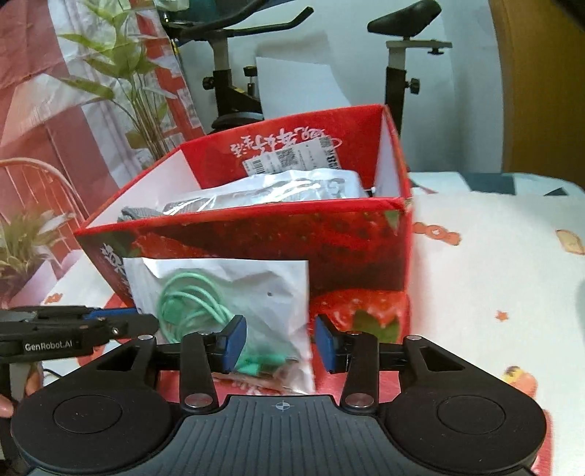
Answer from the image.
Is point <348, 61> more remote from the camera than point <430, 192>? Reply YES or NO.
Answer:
YES
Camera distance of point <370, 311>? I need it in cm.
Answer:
That's 16.1 cm.
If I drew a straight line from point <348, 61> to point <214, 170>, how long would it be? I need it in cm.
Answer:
Just about 84.2 cm.
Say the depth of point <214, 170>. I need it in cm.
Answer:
Its depth is about 38.6 cm.
